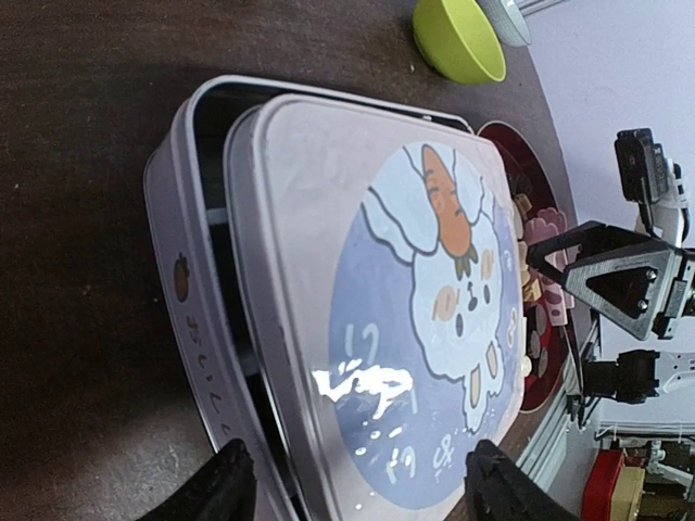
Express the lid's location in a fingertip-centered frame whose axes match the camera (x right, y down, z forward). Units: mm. [3, -71, 20]
